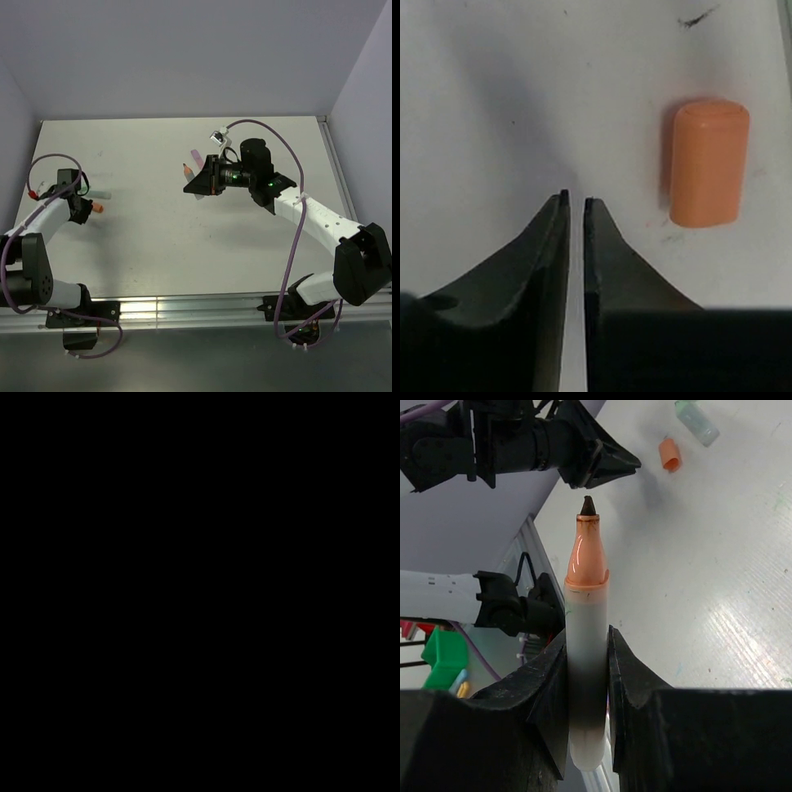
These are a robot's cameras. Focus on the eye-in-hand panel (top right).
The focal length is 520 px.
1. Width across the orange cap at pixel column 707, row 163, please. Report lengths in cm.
2.3 cm.
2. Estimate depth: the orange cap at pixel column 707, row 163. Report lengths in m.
0.161 m.
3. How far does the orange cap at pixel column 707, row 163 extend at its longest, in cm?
4.1 cm.
